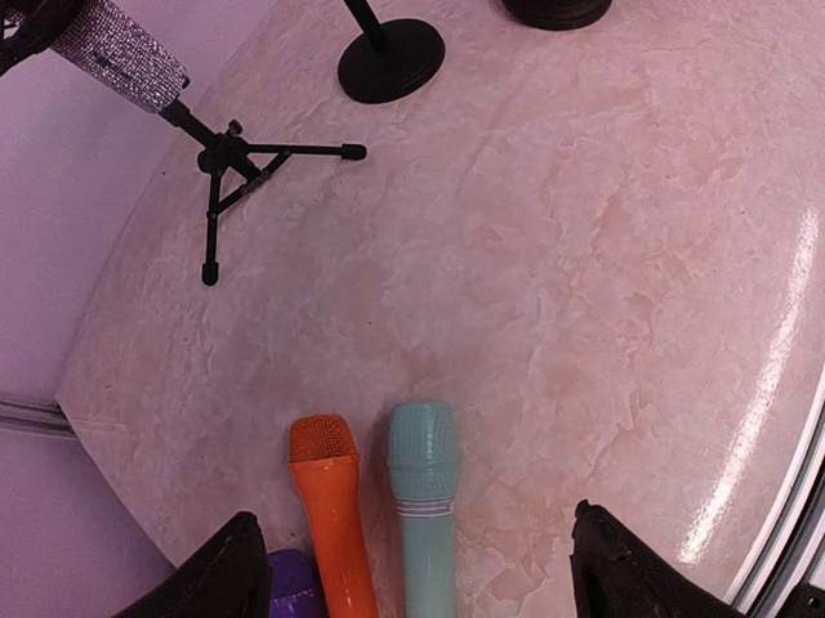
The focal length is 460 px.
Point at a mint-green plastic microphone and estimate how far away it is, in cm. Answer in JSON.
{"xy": [422, 430], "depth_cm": 26.5}
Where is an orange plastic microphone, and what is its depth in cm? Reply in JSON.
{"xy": [325, 457], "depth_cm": 27.4}
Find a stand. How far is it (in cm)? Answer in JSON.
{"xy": [396, 57], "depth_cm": 38.6}
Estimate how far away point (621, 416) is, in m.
0.26
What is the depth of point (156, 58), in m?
0.20
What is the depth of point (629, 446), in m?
0.25
